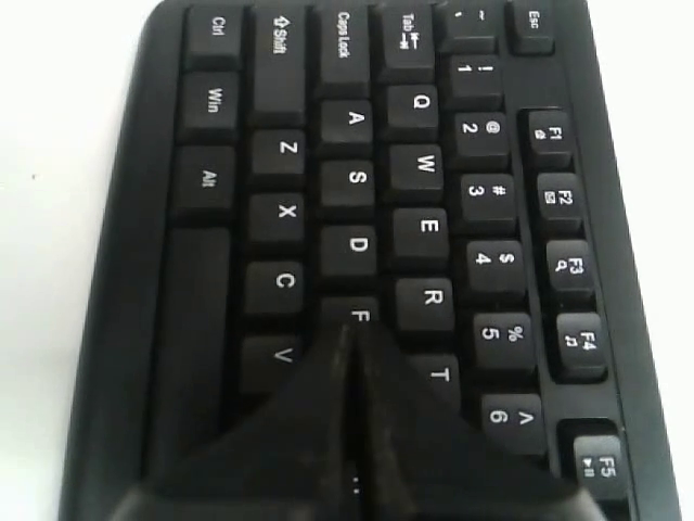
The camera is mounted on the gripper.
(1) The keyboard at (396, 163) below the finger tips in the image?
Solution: no
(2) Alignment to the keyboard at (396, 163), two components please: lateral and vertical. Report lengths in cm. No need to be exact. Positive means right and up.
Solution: +1, +4
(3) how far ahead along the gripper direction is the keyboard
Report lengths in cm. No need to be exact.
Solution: 4
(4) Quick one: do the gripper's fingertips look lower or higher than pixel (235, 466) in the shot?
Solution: higher
